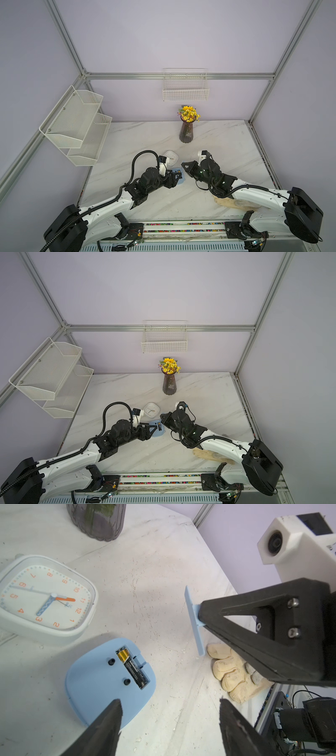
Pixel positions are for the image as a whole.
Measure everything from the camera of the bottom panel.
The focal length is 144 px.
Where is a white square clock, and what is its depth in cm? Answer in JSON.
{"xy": [42, 597], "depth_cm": 16.8}
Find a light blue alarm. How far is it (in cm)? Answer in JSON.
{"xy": [95, 681], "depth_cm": 15.8}
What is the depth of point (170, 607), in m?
0.335
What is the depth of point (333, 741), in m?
0.252
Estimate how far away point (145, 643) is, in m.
0.258
